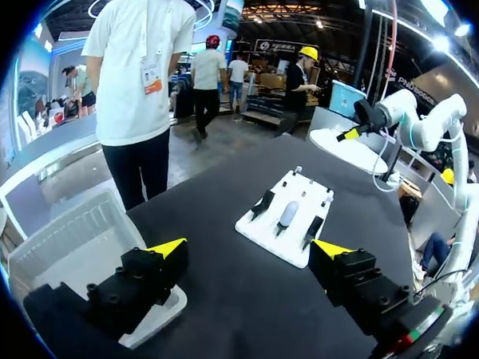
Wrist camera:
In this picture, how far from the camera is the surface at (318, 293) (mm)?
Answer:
Maybe 205 mm.
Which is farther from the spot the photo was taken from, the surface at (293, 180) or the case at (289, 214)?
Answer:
I'd go with the surface at (293, 180).
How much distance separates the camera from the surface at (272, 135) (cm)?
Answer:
I'd say 288.2 cm.
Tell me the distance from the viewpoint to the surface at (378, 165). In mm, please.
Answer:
The depth is 837 mm.
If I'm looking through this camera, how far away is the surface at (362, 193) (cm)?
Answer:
It's roughly 48.6 cm from the lens.
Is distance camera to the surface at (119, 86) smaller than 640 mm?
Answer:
yes
